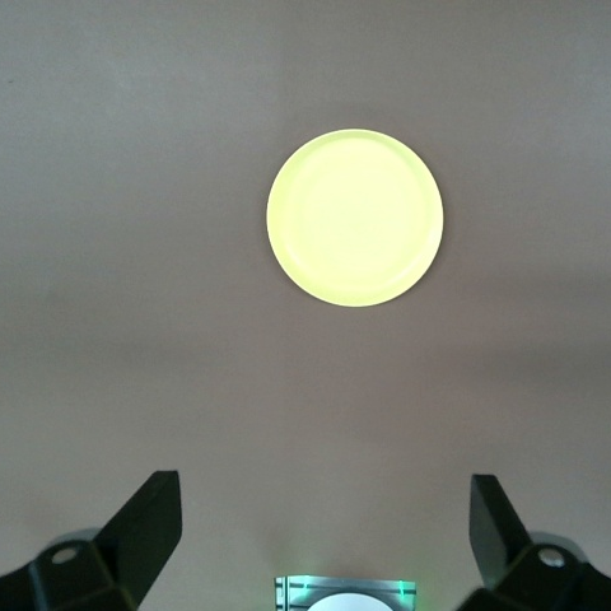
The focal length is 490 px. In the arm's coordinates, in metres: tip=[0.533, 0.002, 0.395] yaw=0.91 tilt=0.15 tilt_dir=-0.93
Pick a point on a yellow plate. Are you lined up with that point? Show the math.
Yellow plate: at (357, 217)
Spot straight below the gripper: (363, 268)
Gap right in the image ~ -0.006 m
Gap up in the image ~ 0.057 m
Image right, in the arm's axes = (cos(yaw), sin(yaw)) = (cos(0.91), sin(0.91)) = (0.614, 0.790)
Image up, in the arm's axes = (-sin(yaw), cos(yaw)) = (-0.790, 0.614)
Move = gap right * image right + gap up * image up = -0.006 * (0.614, 0.790) + 0.057 * (-0.790, 0.614) = (-0.049, 0.030) m
New position = tip + move = (0.533, 0.002) + (-0.049, 0.030) = (0.484, 0.032) m
Distance to move = sqrt((-0.049)**2 + 0.030**2) = 0.057 m
Lined up (within 0.02 m)? 0.057 >= 0.02, so no
